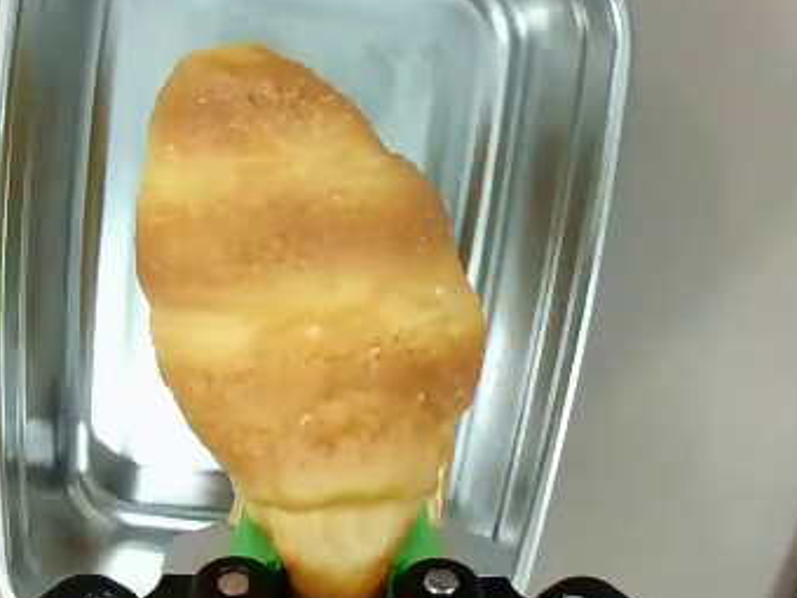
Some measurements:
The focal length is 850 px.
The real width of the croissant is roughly 4.4 cm.
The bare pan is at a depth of 20.6 cm.
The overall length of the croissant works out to 7.3 cm.
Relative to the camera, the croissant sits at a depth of 10.7 cm.
